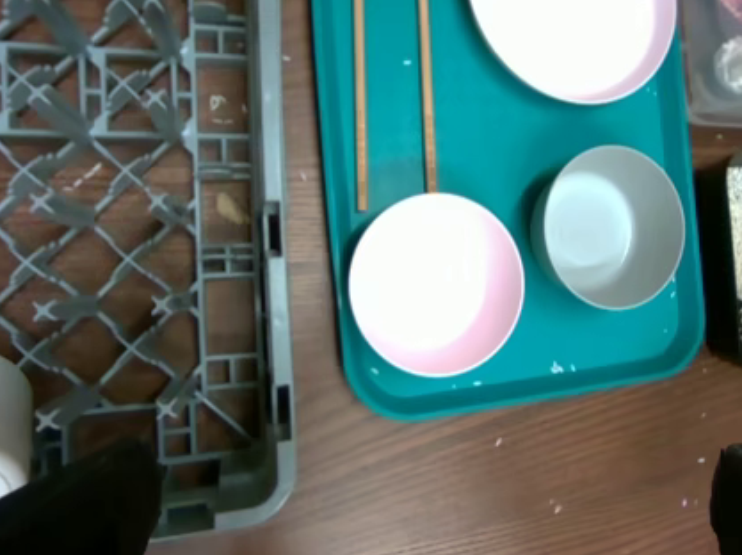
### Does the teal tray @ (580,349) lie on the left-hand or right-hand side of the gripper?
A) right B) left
A)

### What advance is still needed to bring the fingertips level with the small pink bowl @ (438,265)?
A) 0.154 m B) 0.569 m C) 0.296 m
C)

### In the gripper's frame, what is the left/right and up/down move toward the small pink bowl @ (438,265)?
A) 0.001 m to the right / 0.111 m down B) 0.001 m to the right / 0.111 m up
A)

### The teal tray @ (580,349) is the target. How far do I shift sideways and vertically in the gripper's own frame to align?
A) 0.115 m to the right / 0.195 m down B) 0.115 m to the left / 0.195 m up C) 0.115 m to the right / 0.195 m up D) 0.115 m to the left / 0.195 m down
A)

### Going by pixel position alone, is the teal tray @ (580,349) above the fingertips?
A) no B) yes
B)

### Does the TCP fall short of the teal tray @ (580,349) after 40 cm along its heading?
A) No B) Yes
A)

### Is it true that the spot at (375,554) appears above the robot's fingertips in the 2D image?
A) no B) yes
A)

